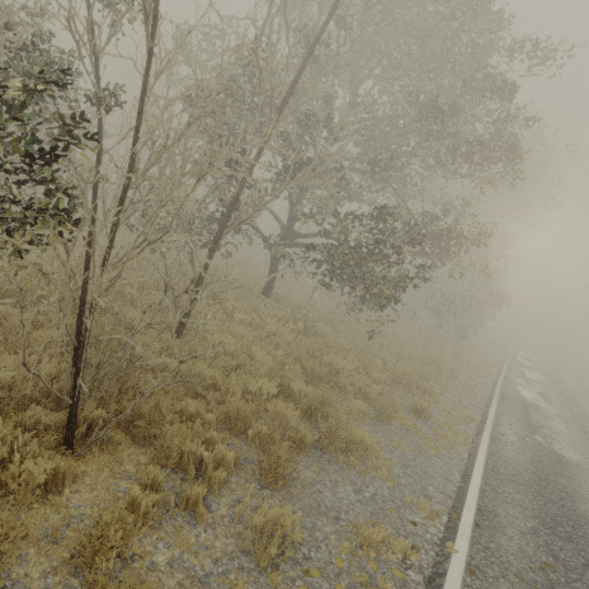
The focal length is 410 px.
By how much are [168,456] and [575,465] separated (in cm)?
1169

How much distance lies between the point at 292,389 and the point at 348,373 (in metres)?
2.85

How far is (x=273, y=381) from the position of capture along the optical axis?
801 cm

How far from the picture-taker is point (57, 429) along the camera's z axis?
5.27m

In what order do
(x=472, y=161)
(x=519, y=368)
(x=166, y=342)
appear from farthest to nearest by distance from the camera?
(x=519, y=368), (x=472, y=161), (x=166, y=342)

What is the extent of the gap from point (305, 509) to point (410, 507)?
2.09 meters

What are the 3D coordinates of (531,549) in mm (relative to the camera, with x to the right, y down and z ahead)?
(3614, 3854, 6536)

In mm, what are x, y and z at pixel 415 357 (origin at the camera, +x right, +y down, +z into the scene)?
(5443, 2755, 18539)

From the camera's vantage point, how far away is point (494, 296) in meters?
26.3

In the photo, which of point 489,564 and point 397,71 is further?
point 397,71

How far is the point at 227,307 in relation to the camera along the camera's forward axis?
13016 millimetres

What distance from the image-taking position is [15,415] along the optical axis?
17.5 feet

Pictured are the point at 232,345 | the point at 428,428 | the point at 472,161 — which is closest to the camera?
the point at 232,345

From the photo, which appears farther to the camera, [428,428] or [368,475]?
[428,428]

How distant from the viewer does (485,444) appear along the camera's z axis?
10.6 m

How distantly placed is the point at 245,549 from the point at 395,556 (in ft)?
6.48

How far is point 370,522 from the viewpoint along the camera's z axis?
585 centimetres

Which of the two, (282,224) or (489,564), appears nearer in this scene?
(489,564)

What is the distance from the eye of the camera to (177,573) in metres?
3.98

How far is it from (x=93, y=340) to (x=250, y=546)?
4247 millimetres

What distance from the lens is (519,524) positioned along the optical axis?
7.15 metres

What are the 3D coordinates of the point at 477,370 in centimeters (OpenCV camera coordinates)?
(1030, 415, 2324)

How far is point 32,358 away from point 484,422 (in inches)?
480
